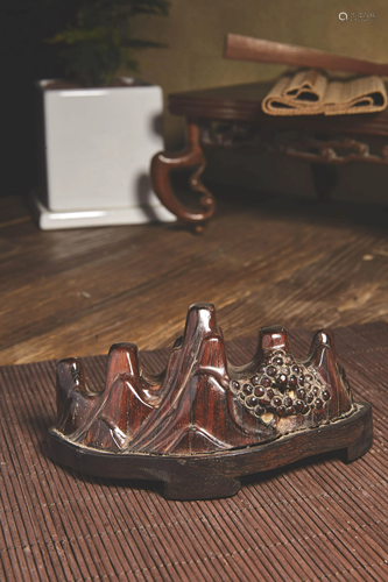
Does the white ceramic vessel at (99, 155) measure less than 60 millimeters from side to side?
no
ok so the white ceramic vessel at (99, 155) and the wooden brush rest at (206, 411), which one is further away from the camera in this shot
the white ceramic vessel
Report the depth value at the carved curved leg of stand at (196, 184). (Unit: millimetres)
about 880 millimeters
